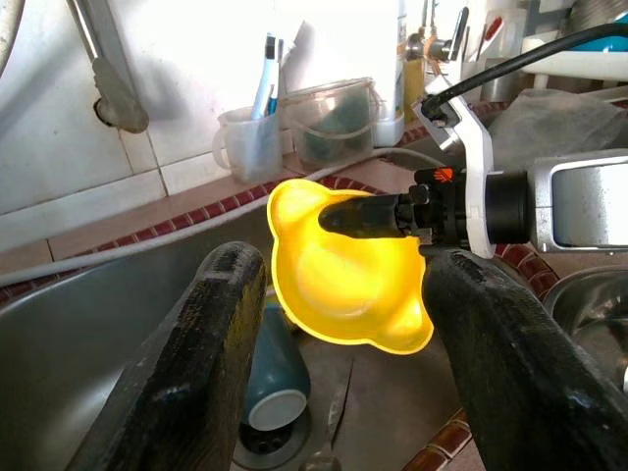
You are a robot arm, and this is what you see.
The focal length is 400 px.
Q1. Camera-to-point at (289, 280) range? Answer in metres. Use a full sentence.
A1. The camera sees the point at (289, 280) at a depth of 0.285 metres.

Q2. Looking at this photo, what's the depth of the point at (68, 248)? Answer in metres. Use a full sentence.
A2. From where the picture was taken, the point at (68, 248) is about 0.392 metres away.

Q3. What's the range from the camera to the point at (310, 73)? Answer in metres. Use a full sentence.
A3. From the viewpoint of this photo, the point at (310, 73) is 0.554 metres away.

Q4. Depth-wise, which is further back, the point at (101, 199) or the point at (417, 73)? Use a full sentence.
A4. Comparing how far the point at (101, 199) and the point at (417, 73) are from the camera, the farther is the point at (417, 73).

Q5. Let me check the distance from the point at (55, 162) to the point at (310, 73). Answer in metres. Use a full sentence.
A5. Going straight from the point at (55, 162) to the point at (310, 73) covers 0.336 metres.

